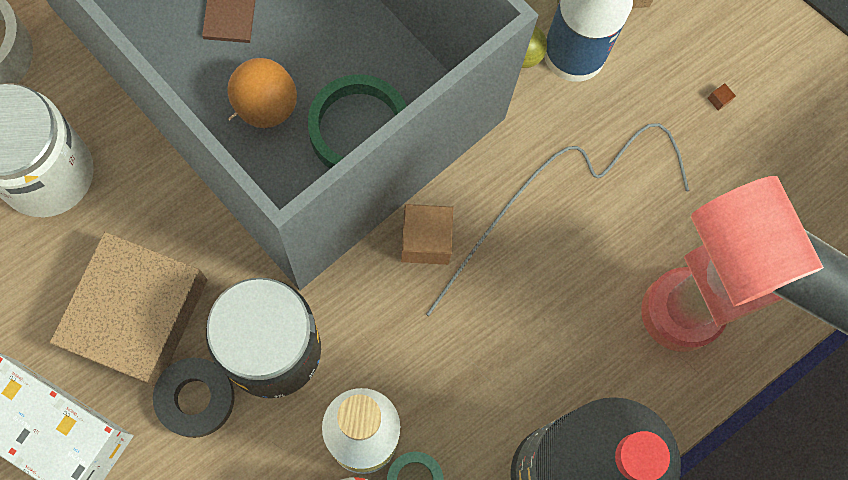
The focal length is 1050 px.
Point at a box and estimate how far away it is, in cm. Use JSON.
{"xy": [130, 309], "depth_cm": 91.0}
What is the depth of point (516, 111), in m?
1.022
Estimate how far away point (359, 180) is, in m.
0.811
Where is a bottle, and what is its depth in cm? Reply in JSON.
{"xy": [361, 430], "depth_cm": 71.0}
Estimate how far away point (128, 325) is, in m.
0.906
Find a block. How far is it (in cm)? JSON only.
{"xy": [427, 234], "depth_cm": 94.0}
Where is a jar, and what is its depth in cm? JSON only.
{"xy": [264, 337], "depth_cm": 83.2}
